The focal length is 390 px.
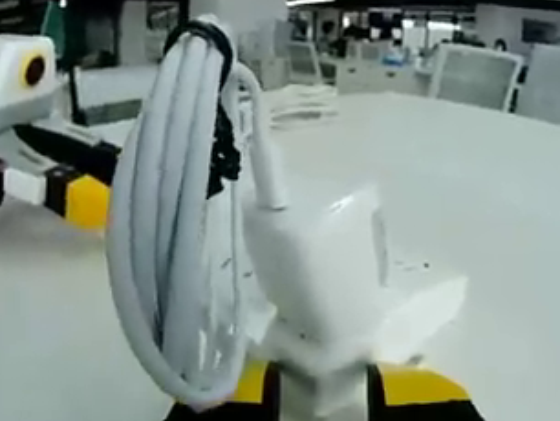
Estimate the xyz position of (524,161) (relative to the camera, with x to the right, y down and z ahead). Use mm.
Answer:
(298, -58, 405)

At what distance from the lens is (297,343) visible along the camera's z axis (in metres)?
0.12

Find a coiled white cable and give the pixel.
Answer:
(171,227)

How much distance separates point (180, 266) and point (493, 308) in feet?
0.53

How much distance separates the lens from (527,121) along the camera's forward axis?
680mm

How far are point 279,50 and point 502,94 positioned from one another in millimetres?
2696

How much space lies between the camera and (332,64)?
320.3 centimetres

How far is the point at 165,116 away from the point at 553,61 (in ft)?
3.75

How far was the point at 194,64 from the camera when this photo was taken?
7.7 cm

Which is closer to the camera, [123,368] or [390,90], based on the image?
[123,368]

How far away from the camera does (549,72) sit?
2.742 ft

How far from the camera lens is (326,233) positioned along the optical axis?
99 millimetres

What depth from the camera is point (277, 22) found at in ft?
12.37

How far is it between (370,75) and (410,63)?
31.7 cm

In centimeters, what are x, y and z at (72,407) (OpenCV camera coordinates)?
(-8.2, 7.6, 12.0)

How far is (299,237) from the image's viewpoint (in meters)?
0.10

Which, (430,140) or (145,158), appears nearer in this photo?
(145,158)
